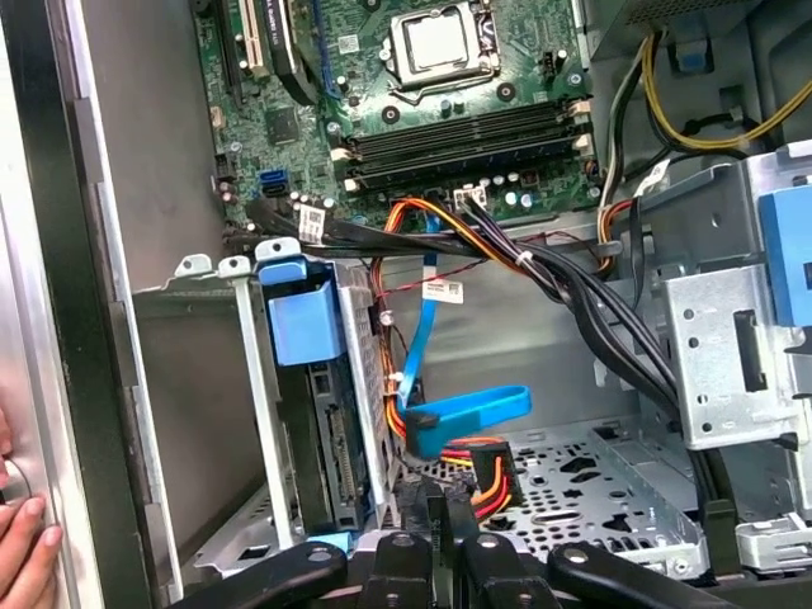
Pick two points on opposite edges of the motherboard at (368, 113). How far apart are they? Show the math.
Physical span ≈ 24.1 cm
Opposite edges: (211, 113), (589, 113)
Apparent span = 589 − 211 = 378 px
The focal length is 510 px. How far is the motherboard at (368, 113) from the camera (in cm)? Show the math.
Depth = focal length × physical span ÷ apparent span = 510 × 24.1 ÷ 378 = 32.5 cm
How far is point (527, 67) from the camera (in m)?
0.32
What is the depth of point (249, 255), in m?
0.33
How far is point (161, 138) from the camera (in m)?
0.27
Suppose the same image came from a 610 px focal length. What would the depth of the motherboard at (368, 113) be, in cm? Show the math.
Depth = focal length × physical span ÷ apparent span = 610 × 24.1 ÷ 378 = 38.9 cm
